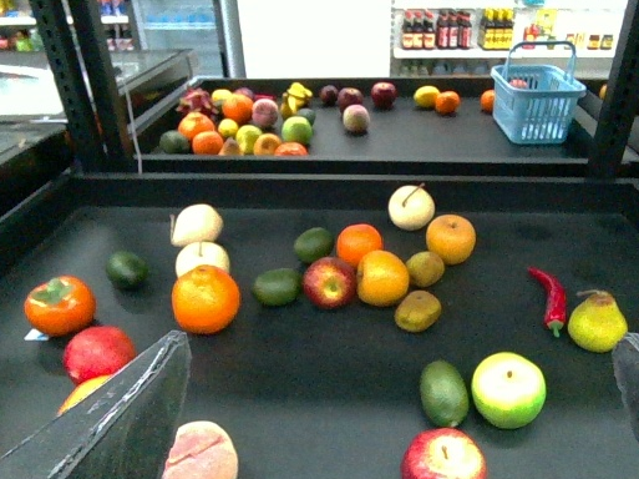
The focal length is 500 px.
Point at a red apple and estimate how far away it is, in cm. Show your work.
Location: (444, 474)
Opposite edges: (401, 474), (486, 474)
Apparent span = 486 − 401 = 85 px
Actual span ≈ 8.1 cm
Distance from the camera = focal length × actual span ÷ apparent span = 500 × 8.1 ÷ 85 = 47.6 cm
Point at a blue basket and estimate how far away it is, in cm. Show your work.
Location: (536, 100)
Opposite edges: (495, 93), (584, 93)
Apparent span = 584 − 495 = 89 px
Actual span ≈ 27.6 cm
Distance from the camera = focal length × actual span ÷ apparent span = 500 × 27.6 ÷ 89 = 155.1 cm
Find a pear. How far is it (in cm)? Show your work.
Location: (597, 321)
Opposite edges: (597, 290), (597, 352)
Apparent span = 352 − 290 = 62 px
Actual span ≈ 8.5 cm
Distance from the camera = focal length × actual span ÷ apparent span = 500 × 8.5 ÷ 62 = 68.5 cm
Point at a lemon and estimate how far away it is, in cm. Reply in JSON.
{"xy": [425, 97], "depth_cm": 189.1}
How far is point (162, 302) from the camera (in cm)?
77.9
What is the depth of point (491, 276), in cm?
84.4
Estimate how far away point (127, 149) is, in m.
1.058
